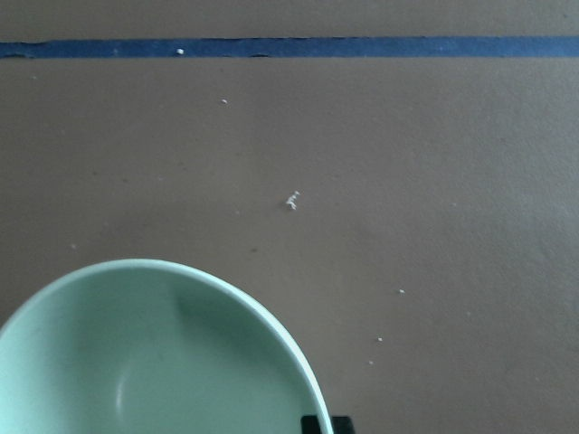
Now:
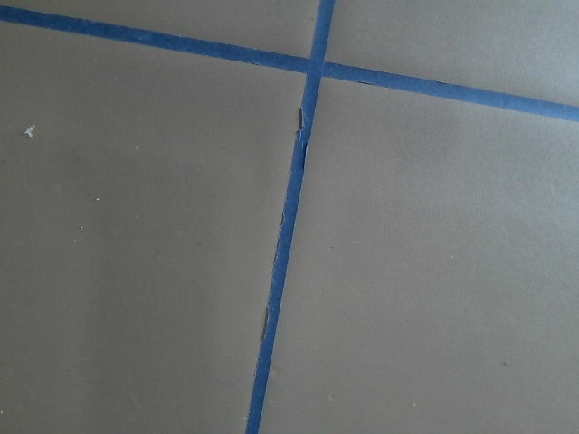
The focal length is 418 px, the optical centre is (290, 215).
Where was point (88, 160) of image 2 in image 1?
[381, 232]
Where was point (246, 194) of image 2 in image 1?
out of view
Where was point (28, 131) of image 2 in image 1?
[290, 201]
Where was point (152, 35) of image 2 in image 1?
[460, 42]
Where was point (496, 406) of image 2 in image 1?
out of view
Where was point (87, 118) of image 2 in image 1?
[375, 171]
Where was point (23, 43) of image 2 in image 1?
[277, 82]
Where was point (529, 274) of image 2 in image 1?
out of view
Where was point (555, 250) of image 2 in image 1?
out of view
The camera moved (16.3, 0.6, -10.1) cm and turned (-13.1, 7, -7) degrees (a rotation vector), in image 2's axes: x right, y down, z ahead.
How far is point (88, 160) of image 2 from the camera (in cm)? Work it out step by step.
In image 1: (381, 232)
Lens distortion: small
Without the rotation = (381, 232) rotated by (13.1, -7, 7) degrees = (333, 144)
Disparity in x = 333 - 88 = 245 px
Pixels from centre = 333 - 290 = 43 px
Depth = (focal length * move right - pixels from centre * move ahead) / disparity = (418 * 16.3 - 43 * (-10.1)) / 245 = (6813.4 - (-434.3)) / 245 = 7247.7 / 245 = 29.6 cm
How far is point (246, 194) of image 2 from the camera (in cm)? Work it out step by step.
In image 1: out of view, so can't triangulate
Depth: about 30.0 cm
